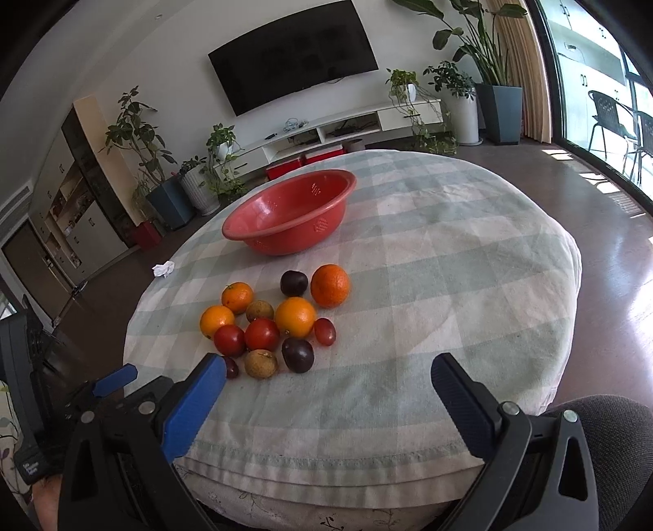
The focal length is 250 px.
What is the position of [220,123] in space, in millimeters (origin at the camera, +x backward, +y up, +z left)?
(-1912, 1567, 1046)

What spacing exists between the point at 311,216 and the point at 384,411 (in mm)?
197

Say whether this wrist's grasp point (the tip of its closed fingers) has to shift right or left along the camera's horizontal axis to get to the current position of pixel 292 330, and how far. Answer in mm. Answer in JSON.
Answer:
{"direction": "left", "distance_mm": 30}

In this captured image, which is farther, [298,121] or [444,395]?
[298,121]

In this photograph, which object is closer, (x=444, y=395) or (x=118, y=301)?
(x=444, y=395)

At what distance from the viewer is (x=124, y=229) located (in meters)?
2.496

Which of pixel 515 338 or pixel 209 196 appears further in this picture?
pixel 209 196

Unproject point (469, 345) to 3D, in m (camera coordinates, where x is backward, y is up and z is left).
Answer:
(-0.165, -0.047, -0.108)

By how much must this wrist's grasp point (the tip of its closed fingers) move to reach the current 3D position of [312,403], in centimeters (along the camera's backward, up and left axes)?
(-4.4, -5.3, 1.3)

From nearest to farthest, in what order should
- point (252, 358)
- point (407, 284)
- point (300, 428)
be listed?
1. point (300, 428)
2. point (252, 358)
3. point (407, 284)

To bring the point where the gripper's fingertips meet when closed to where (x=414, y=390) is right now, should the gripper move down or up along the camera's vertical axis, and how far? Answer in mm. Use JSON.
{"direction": "down", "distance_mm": 38}

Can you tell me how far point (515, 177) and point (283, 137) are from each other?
5.809ft

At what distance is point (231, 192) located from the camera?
2.115 m

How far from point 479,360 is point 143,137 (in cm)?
299.8

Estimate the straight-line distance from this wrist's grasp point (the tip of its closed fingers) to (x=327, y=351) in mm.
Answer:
81

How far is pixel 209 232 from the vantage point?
49.1cm

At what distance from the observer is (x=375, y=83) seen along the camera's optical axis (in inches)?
65.01

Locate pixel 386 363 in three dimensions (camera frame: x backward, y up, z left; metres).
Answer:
(-0.180, -0.060, -0.045)

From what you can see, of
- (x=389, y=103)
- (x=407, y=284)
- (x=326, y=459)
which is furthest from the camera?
(x=389, y=103)

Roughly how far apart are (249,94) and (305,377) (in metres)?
2.442

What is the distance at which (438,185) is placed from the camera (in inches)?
13.66

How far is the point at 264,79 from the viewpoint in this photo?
1611 millimetres

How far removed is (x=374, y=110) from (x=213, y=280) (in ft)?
6.184

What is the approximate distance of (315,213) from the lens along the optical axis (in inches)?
10.14

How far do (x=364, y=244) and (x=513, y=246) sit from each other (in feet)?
0.573

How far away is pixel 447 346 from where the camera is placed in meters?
0.171

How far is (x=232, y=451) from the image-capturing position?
15.3cm
